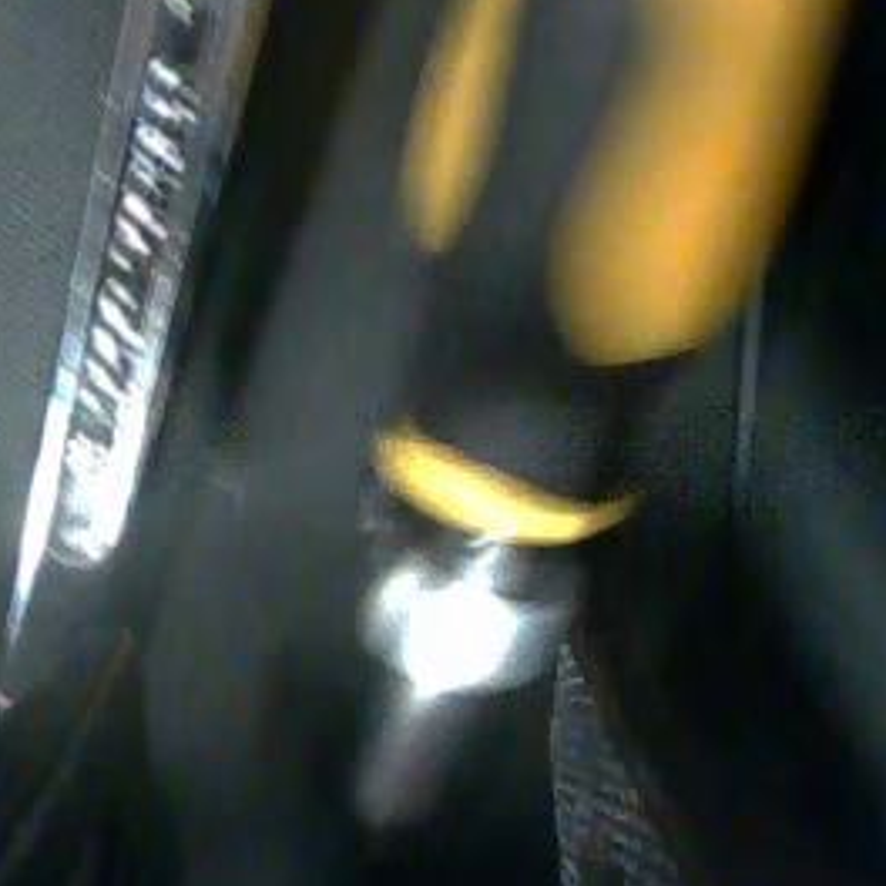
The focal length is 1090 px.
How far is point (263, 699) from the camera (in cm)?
12.9
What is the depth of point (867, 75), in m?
0.105
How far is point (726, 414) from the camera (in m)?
0.129
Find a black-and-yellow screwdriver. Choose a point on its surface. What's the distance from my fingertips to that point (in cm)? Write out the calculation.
Where the fingertips would meet: pixel (343, 688), depth ≈ 9.5 cm
Black-and-yellow screwdriver: pixel (629, 68), depth ≈ 8.6 cm
Ahead = object depth - fingertip depth = 8.6 - 9.5 = -0.9 cm
Right of the fingertips ≈ 2.3 cm
Down from the fingertips ≈ -5.2 cm
Straight-line distance = √(ahead² + right² + down²) = √((-0.9)² + 2.3² + (-5.2)²) = 5.8 cm
